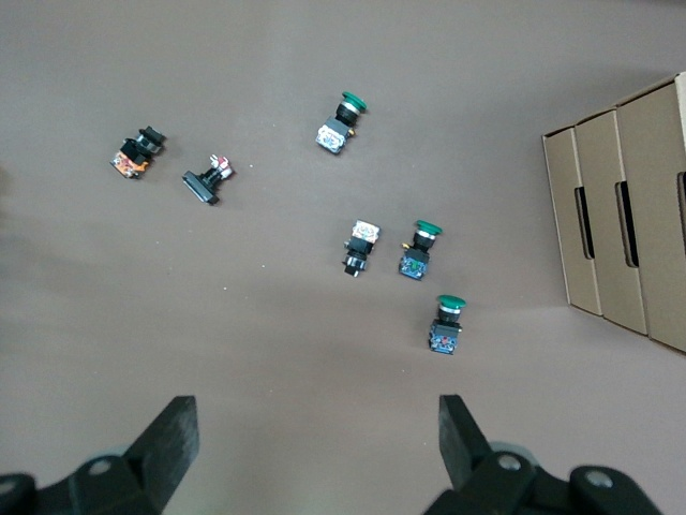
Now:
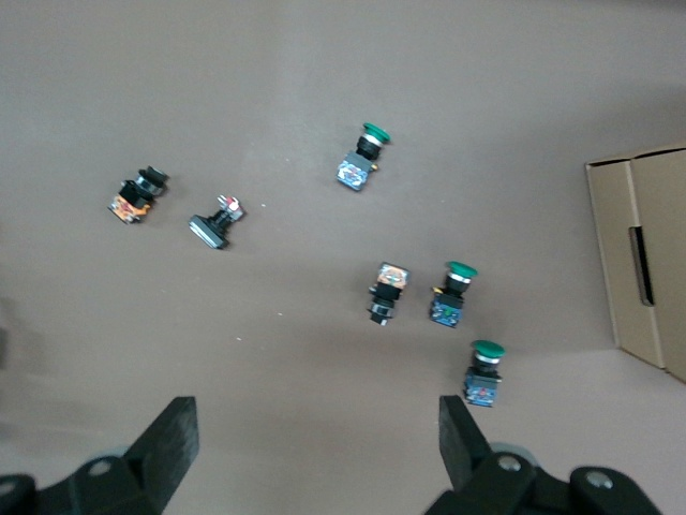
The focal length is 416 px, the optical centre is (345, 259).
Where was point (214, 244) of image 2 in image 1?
[206, 198]
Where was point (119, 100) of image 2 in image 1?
[124, 66]
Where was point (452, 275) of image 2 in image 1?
[420, 231]
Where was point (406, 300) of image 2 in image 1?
[378, 255]
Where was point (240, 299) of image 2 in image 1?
[227, 251]
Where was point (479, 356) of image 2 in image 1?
[443, 308]
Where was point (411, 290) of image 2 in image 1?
[382, 245]
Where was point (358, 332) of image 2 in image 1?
[334, 283]
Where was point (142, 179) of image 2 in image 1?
[141, 137]
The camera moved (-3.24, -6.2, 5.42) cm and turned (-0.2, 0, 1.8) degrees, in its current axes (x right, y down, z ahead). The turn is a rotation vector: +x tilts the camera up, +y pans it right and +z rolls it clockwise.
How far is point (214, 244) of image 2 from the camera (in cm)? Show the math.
Match in image 1: (206, 198)
Lens distortion: small
Corrected for the turn = (206, 198) rotated by (0.2, 0, -1.8) degrees = (204, 201)
Disparity in y = 201 - 244 = -43 px
Pixels from centre = 201 - 259 = -58 px
Depth = (focal length * move down - pixels from centre * move ahead) / disparity = (416 * (-6.2) - (-58) * 5.42) / (-43) = (-2579.2 - (-314.36)) / (-43) = -2264.84 / (-43) = 52.7 cm
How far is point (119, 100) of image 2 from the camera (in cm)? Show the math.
Match in image 1: (124, 66)
Lens distortion: small
Corrected for the turn = (124, 66) rotated by (0.2, 0, -1.8) degrees = (118, 71)
Disparity in y = 71 - 100 = -29 px
Pixels from centre = 71 - 259 = -188 px
Depth = (focal length * move down - pixels from centre * move ahead) / disparity = (416 * (-6.2) - (-188) * 5.42) / (-29) = (-2579.2 - (-1018.96)) / (-29) = -1560.24 / (-29) = 53.8 cm
